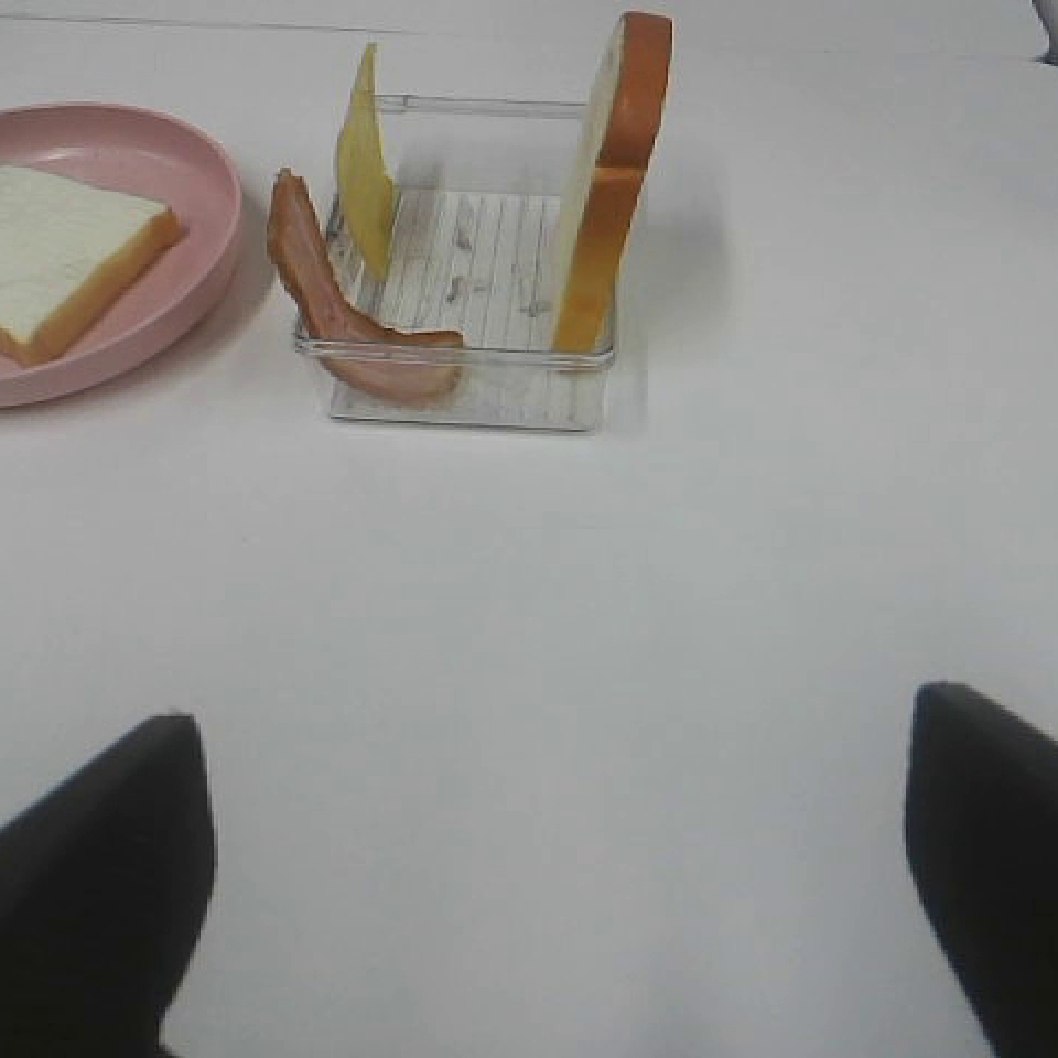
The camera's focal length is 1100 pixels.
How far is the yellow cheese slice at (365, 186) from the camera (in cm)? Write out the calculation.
Actual size ~ 8.5 cm
Opposite edges: (352, 92), (378, 278)
Apparent size = sqrt((378 - 352)**2 + (278 - 92)**2) = 188 px
Depth = focal length * actual size / apparent size = 1100 * 8.5 / 188 = 49.7 cm
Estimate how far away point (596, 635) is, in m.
0.413
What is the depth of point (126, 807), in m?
0.098
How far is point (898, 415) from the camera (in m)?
0.489
